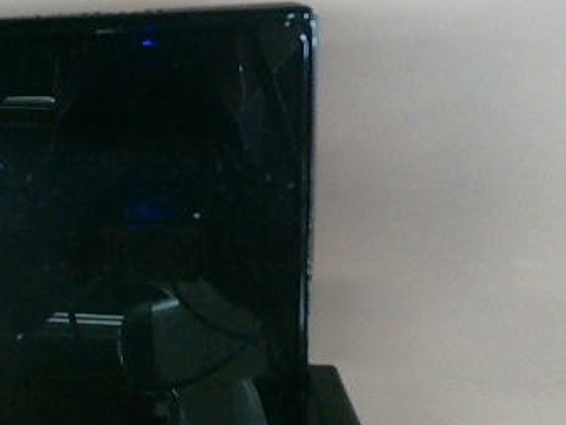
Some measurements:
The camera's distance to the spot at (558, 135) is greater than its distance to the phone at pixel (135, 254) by 0.064m.
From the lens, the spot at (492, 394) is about 0.226m away.
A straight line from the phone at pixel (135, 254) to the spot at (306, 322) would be 0.040m long.
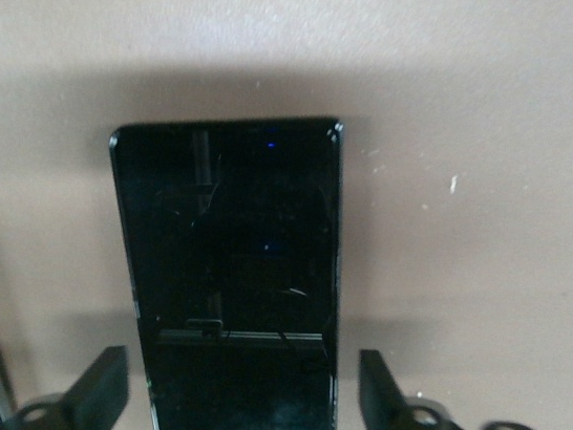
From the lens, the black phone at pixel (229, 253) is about 0.129m away.
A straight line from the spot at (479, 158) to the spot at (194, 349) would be 0.115m long.
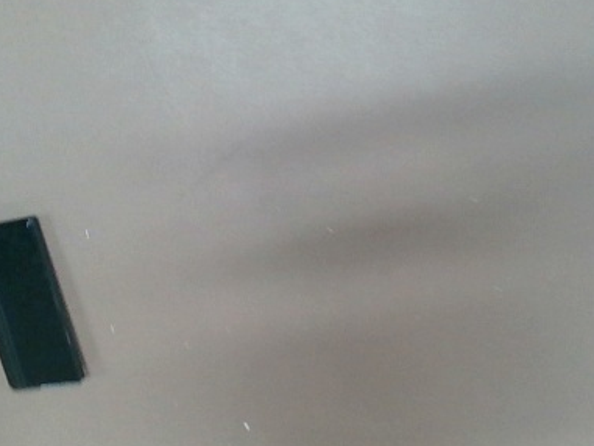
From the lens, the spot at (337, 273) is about 0.511m away.
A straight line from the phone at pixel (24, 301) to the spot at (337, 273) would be 0.280m long.
